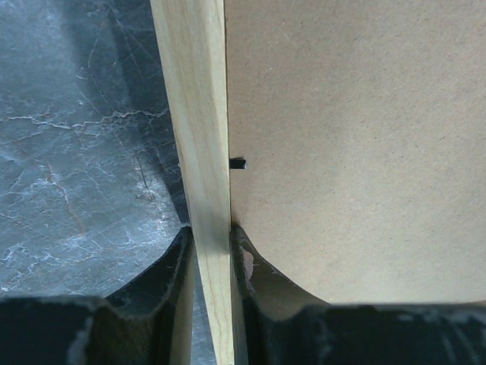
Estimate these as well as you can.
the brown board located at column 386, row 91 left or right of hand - Right.
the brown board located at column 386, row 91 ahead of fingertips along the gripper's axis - 1.5 centimetres.
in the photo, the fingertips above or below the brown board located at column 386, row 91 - Below.
